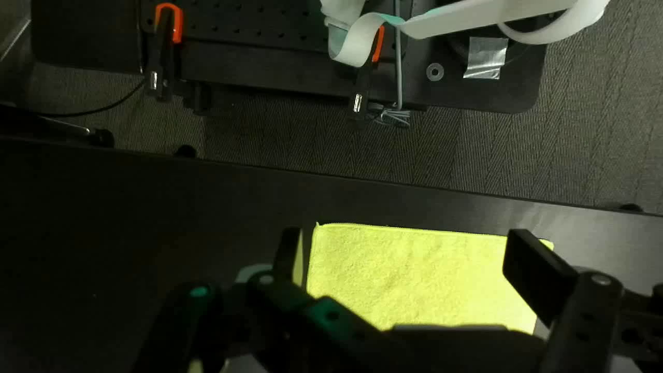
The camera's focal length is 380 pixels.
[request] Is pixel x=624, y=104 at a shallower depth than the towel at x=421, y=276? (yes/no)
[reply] no
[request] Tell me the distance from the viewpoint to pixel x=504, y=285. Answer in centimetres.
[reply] Close to 51.9 centimetres.
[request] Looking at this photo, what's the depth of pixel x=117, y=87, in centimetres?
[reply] The camera is 129.8 centimetres from pixel x=117, y=87.
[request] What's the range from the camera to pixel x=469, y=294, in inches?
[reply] I'd say 20.7 inches.
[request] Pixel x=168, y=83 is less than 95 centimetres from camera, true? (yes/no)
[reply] yes
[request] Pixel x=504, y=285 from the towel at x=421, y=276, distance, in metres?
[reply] Approximately 0.112 metres.
